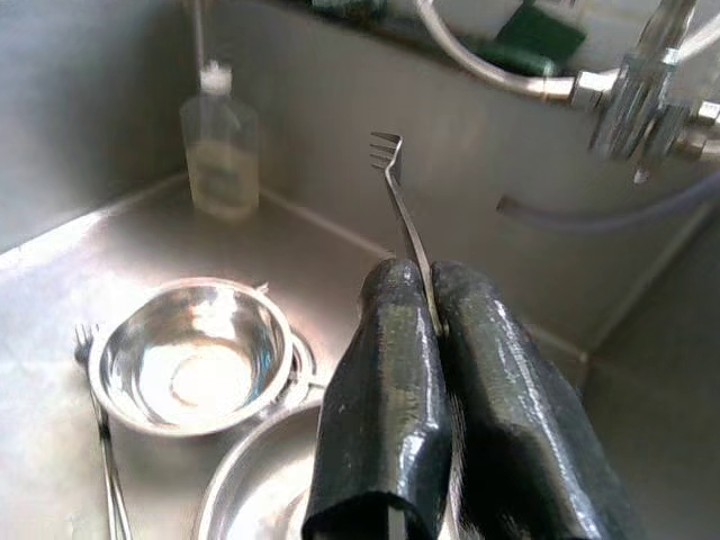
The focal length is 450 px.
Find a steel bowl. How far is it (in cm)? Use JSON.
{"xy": [198, 360], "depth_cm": 36.7}
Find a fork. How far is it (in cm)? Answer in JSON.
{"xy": [83, 332], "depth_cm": 38.5}
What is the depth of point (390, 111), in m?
0.427
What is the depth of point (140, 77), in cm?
45.3
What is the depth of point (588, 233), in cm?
38.3
